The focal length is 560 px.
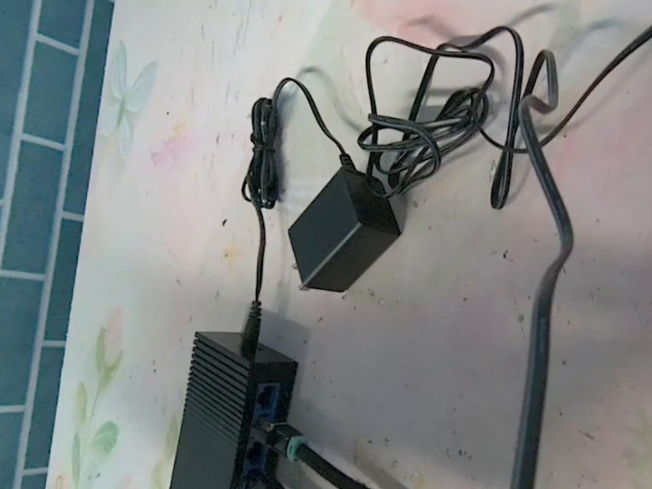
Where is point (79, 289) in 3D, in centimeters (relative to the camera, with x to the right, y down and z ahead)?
(-21.8, 4.4, 63.7)

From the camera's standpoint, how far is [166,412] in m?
0.46

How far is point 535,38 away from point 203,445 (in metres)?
0.27

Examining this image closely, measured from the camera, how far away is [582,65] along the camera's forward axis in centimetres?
21.1

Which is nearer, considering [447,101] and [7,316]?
[447,101]

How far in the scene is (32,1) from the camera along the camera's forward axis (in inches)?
26.99

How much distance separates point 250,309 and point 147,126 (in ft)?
0.85

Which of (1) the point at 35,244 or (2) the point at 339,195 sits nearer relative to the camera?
(2) the point at 339,195

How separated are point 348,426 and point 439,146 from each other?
13.8cm

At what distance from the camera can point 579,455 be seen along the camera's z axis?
0.609ft

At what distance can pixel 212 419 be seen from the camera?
0.34m

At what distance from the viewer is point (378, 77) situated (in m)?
0.32

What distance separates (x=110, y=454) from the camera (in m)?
0.53

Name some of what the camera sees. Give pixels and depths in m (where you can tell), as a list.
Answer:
- switch [212,472]: 0.339 m
- green-collared plug [290,449]: 0.300 m
- dark grey cord [536,387]
- thin power lead [260,263]: 0.351 m

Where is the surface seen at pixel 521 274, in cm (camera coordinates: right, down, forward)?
(7.9, 1.1, 22.0)

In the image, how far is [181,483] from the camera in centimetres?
36.5

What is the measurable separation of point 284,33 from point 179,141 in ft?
0.46

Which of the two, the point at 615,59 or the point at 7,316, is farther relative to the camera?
the point at 7,316
